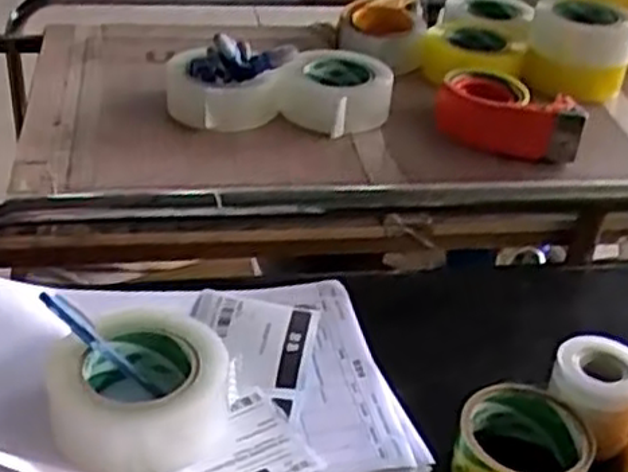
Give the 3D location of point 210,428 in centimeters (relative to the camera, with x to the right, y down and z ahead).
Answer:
(-7.1, 13.2, 60.0)

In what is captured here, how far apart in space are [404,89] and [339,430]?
1.857 feet

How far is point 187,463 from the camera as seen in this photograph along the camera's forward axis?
1.945ft

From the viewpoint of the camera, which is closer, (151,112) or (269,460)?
(269,460)

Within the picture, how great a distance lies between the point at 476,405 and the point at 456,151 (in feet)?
1.297

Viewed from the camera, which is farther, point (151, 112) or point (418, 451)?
point (151, 112)

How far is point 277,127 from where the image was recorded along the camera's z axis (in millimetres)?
957

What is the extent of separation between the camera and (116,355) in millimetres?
631

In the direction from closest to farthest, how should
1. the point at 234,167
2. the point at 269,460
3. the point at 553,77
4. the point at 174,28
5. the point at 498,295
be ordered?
the point at 269,460
the point at 498,295
the point at 234,167
the point at 553,77
the point at 174,28

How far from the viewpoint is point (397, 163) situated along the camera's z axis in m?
0.925

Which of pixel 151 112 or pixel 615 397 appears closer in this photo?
pixel 615 397

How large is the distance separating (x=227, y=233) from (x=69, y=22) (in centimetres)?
53.0

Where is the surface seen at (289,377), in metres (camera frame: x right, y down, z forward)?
(-0.018, 0.107, 0.663)

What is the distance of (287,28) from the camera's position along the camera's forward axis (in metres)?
1.237

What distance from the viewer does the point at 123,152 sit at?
872mm

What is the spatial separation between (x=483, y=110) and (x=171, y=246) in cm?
38.1

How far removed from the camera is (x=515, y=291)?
2.515 feet

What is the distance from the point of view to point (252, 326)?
703 millimetres

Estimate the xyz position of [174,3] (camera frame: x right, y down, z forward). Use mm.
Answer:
(-190, -317, 1175)

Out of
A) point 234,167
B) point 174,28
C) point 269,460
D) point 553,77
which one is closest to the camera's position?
point 269,460

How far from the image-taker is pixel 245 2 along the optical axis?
47.12 inches

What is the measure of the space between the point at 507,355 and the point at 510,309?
0.053 metres

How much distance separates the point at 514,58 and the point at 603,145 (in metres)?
0.184
